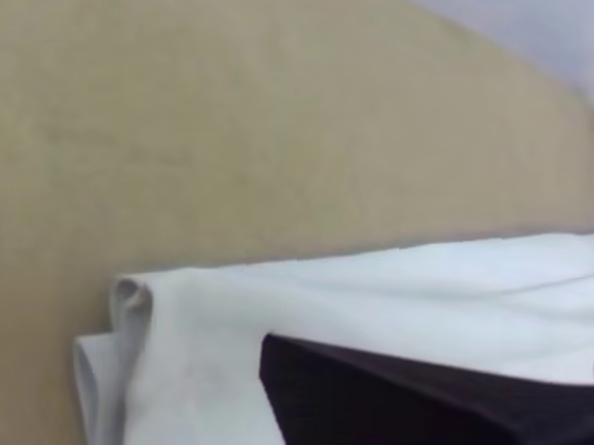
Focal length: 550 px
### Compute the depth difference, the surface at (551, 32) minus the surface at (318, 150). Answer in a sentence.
It's 38.6 cm deeper.

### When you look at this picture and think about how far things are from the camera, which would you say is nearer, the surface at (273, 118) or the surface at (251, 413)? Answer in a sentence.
The surface at (251, 413) is the nearer one.

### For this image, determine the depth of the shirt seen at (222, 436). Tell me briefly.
17.6 cm.

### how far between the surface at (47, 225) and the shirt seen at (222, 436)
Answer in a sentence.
It comes to 9.2 cm.

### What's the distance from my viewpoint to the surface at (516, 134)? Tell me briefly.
Maybe 41.7 cm.

